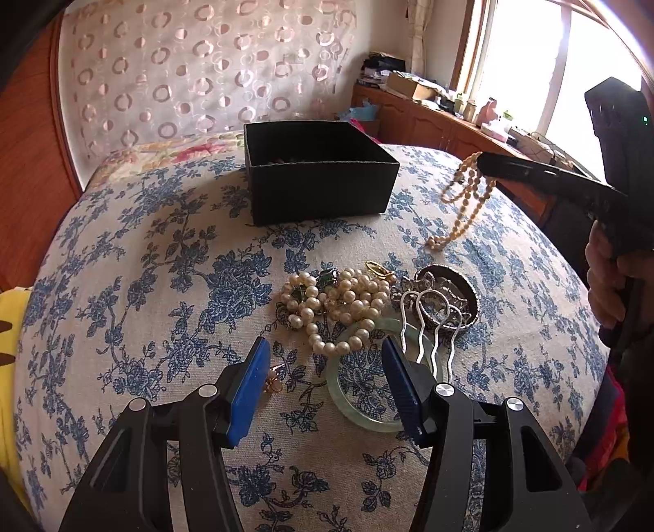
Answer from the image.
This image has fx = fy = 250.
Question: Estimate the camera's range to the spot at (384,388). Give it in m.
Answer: 0.132m

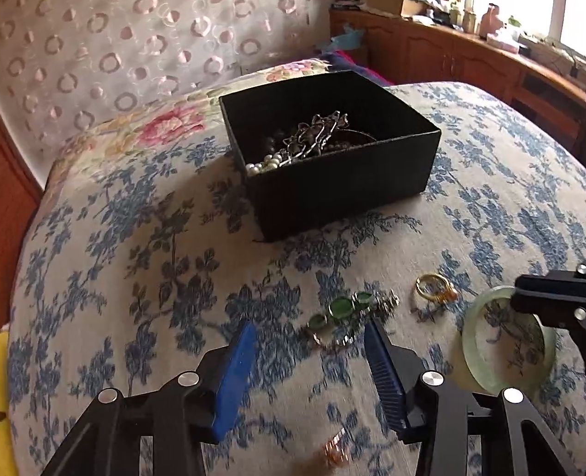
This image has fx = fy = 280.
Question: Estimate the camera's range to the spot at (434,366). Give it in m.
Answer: 0.124m

